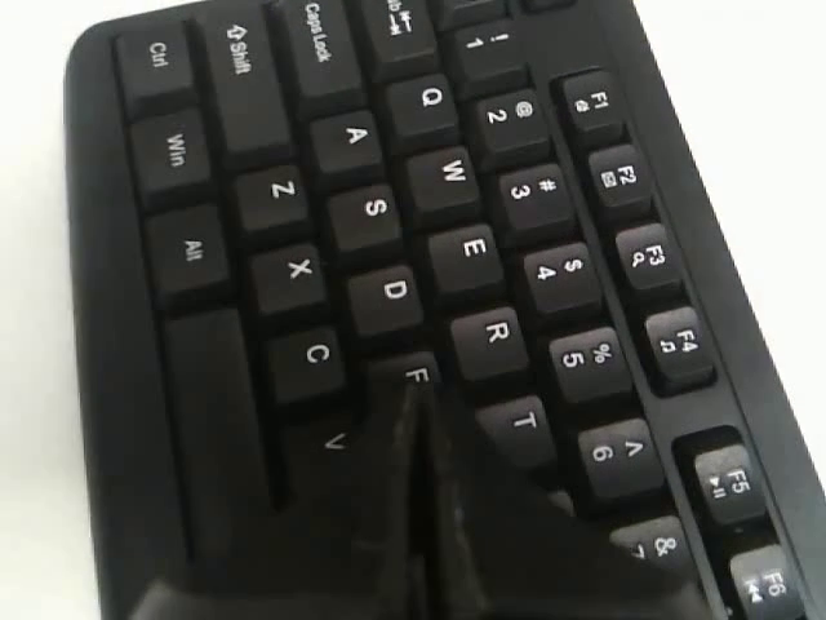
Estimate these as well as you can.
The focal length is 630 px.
the keyboard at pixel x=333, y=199 target offset from the fingertips = left 1.9 centimeters, up 4.2 centimeters and forward 3.8 centimeters
